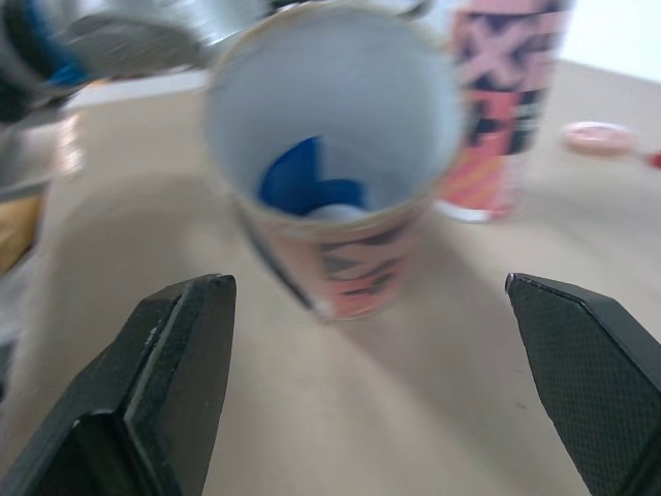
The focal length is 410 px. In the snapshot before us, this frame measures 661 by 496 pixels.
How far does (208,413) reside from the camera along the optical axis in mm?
74

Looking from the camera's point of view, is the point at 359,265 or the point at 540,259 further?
the point at 540,259

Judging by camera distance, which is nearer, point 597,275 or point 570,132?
point 597,275

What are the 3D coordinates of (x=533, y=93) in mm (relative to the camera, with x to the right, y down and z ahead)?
(133, -103, 264)

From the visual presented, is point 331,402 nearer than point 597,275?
Yes

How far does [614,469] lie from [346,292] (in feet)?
0.38

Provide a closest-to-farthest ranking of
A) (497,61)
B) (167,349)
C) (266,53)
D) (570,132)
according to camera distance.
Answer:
1. (167,349)
2. (266,53)
3. (497,61)
4. (570,132)

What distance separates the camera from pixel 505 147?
27.7cm

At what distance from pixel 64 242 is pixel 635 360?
1.133 ft

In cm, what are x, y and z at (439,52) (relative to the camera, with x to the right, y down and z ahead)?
(3.1, -5.8, 11.7)

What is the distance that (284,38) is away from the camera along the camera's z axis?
12.4 centimetres

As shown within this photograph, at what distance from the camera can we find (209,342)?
0.249 feet

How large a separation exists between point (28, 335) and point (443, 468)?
0.761 ft

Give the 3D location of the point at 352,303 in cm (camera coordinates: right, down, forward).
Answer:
(1.0, 2.5, 19.0)

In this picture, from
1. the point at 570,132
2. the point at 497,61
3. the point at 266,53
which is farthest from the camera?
the point at 570,132

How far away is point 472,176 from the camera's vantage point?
0.29 m

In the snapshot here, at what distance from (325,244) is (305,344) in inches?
3.99

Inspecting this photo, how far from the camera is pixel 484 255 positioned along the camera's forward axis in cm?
26.9

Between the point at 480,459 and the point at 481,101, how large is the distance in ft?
0.68

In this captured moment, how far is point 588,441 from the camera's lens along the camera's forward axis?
0.231ft

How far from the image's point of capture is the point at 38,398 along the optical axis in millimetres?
197

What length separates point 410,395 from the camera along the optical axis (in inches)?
7.35
